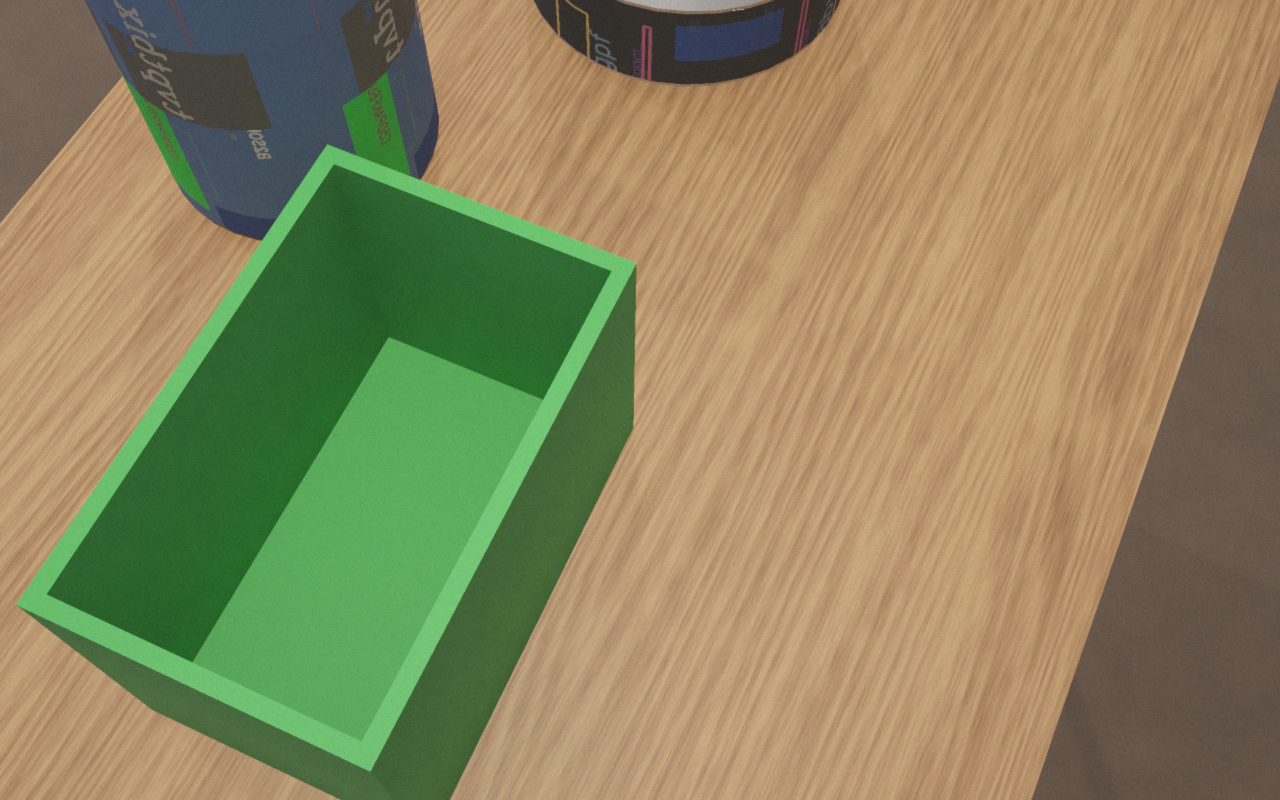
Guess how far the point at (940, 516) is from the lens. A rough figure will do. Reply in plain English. 12 in.
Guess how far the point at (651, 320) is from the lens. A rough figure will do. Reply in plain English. 12 in.
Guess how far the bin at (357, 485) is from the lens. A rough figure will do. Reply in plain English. 11 in.
